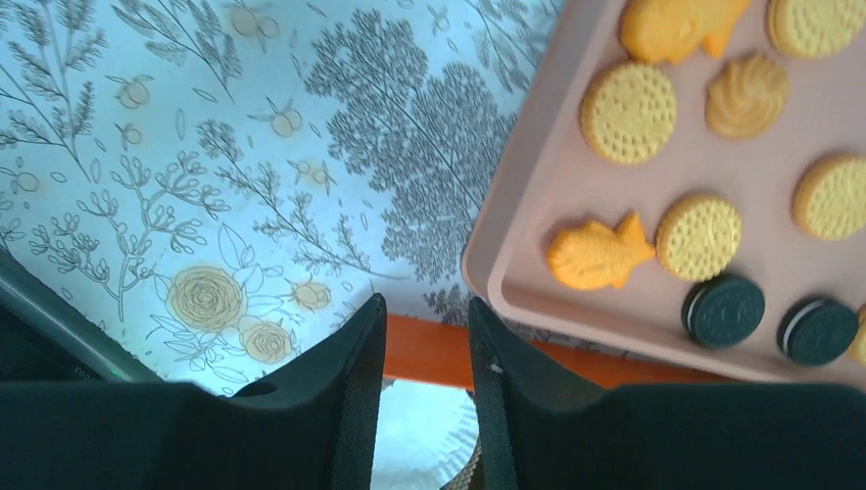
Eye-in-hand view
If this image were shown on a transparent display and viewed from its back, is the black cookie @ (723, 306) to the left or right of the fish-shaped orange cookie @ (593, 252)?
Left.
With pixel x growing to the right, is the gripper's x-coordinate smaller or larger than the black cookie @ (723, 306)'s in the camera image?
Smaller.
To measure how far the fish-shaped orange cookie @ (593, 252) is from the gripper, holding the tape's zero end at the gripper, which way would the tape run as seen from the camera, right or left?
Right.
